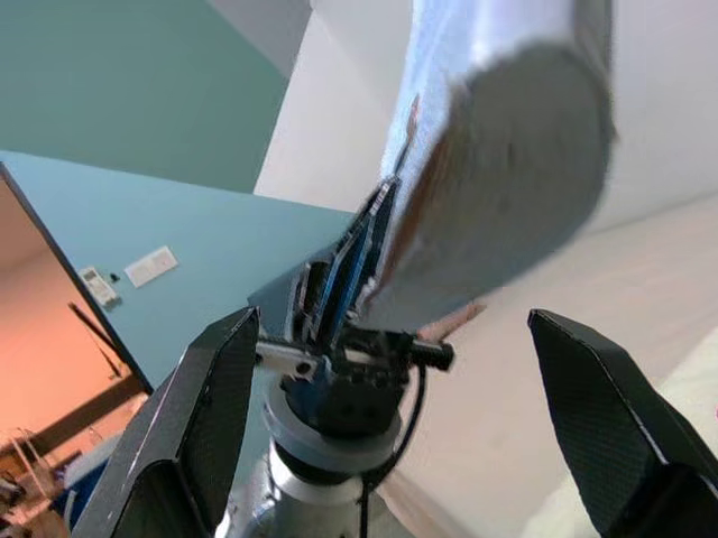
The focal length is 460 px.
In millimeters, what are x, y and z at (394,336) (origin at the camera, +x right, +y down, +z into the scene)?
(14, 33, 185)

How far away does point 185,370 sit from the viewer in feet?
0.258

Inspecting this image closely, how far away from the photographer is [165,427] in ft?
0.225

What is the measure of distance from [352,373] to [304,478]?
0.245ft

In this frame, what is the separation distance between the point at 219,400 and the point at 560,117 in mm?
92

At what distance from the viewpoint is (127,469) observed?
63 mm

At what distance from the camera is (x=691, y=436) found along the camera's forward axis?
0.068 metres

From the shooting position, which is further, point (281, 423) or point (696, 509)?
point (281, 423)

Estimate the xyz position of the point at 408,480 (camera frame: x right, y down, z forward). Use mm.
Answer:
(92, 412, 823)

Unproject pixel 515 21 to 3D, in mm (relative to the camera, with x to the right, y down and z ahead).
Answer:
(34, -51, 98)

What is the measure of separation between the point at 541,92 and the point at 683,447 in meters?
0.072

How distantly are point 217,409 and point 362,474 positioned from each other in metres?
0.154

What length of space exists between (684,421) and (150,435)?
8.3 centimetres

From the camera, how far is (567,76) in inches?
3.79

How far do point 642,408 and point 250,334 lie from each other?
0.258ft

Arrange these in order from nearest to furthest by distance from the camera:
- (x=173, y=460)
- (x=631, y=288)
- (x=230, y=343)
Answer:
(x=173, y=460)
(x=230, y=343)
(x=631, y=288)

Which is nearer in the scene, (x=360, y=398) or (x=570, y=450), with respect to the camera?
(x=570, y=450)

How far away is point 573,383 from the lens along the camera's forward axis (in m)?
0.091

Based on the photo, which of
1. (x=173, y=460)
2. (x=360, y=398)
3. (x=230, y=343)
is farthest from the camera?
(x=360, y=398)

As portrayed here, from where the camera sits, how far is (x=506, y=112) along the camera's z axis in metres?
0.099

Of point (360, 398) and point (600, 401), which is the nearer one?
point (600, 401)

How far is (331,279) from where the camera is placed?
16.3 centimetres

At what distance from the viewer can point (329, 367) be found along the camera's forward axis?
17.1cm
